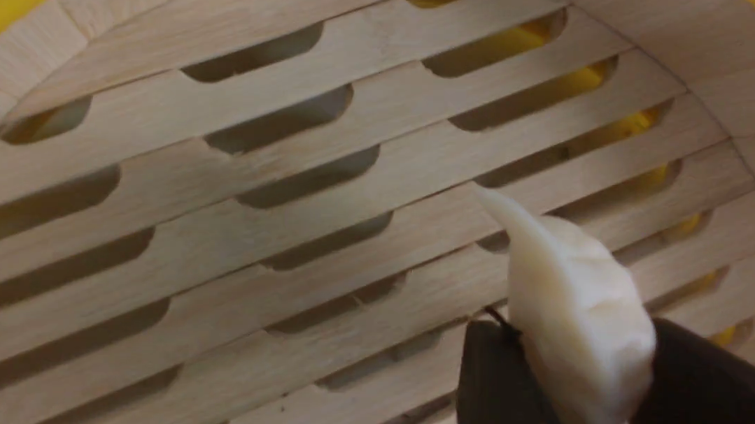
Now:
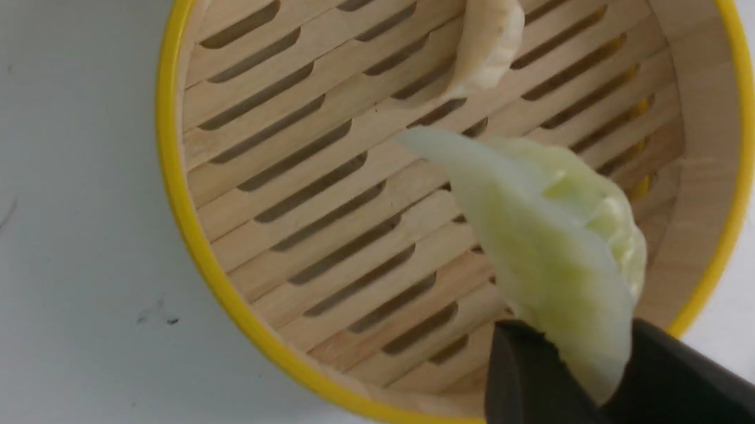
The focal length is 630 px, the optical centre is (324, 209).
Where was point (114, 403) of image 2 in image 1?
out of view
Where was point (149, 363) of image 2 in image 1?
out of view
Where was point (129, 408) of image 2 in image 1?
out of view
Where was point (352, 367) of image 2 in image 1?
out of view
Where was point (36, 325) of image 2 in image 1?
out of view
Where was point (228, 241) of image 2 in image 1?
out of view
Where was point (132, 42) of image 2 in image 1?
out of view
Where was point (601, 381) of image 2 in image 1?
on the gripper
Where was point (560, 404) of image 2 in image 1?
on the gripper
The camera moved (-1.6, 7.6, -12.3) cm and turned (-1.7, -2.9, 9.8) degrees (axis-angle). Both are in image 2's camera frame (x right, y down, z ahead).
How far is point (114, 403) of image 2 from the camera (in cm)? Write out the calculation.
Match in image 1: out of view, so can't triangulate
Depth by eye ≈ 26.4 cm
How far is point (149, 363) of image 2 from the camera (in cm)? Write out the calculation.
Match in image 1: out of view, so can't triangulate
Depth by eye ≈ 26.7 cm
